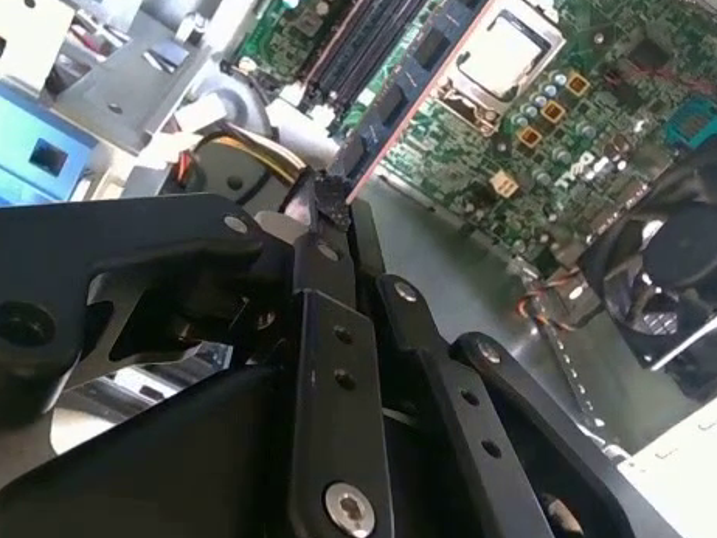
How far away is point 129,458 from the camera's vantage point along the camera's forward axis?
6.4cm

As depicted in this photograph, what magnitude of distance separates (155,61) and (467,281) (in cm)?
19.9

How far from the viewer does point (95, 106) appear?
216 mm

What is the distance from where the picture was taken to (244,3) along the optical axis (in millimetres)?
320

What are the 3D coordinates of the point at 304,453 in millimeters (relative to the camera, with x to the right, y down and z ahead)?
(-6, 20, 67)

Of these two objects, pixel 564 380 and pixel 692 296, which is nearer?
pixel 692 296

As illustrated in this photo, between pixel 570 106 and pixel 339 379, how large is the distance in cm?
31.7

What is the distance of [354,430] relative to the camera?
75mm

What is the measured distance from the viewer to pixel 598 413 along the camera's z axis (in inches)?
12.39

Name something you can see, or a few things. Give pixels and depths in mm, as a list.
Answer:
- black fan [678, 265]: 293 mm

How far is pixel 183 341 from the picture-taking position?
10.5 centimetres

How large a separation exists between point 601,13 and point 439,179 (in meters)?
0.122

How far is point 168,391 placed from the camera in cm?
26.0

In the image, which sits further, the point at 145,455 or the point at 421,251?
the point at 421,251

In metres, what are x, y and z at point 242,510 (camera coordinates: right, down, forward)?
(-0.012, 0.026, 0.066)

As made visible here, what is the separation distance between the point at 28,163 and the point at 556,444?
0.599 ft

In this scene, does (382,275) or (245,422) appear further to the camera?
(382,275)

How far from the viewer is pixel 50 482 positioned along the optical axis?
5.7 cm
